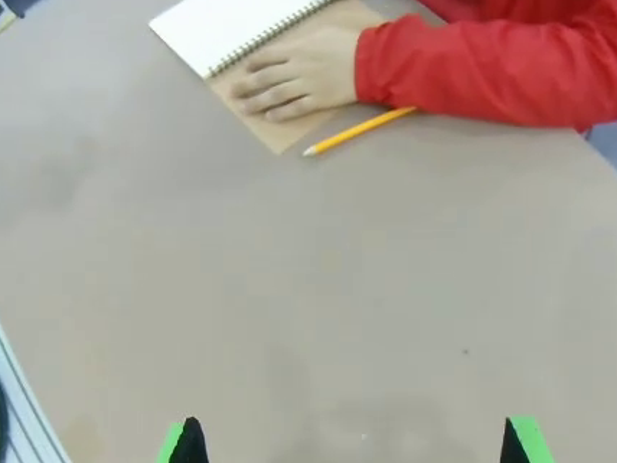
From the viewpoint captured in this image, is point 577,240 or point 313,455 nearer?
point 313,455

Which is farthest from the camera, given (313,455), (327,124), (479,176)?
(327,124)

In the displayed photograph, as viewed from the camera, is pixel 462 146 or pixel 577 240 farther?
pixel 462 146

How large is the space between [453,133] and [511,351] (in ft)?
0.74

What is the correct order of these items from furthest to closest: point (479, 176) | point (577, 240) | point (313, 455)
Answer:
1. point (479, 176)
2. point (577, 240)
3. point (313, 455)

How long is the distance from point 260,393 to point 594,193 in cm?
37.3

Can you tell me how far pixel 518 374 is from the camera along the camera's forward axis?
0.41m

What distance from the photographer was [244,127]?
54.0cm

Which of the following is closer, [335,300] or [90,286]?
[335,300]

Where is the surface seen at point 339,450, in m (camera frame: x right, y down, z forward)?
(0.023, 0.179, 0.404)

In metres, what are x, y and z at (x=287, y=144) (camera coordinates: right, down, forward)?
(-0.022, -0.087, 0.525)

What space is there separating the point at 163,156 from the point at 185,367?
0.730 ft

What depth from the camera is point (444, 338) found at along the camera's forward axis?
430mm

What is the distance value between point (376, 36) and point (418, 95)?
2.88 inches

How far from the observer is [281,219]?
0.49m

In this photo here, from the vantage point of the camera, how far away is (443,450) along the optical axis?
1.288 ft

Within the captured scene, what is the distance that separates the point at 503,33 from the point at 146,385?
472mm

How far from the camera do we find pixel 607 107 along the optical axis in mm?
460

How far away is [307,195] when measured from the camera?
1.640ft

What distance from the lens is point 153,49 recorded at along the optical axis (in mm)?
606

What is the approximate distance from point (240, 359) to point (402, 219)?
0.19 metres

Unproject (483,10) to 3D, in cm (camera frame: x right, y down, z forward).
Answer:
(21.4, -28.6, 60.3)

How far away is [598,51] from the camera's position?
17.17 inches
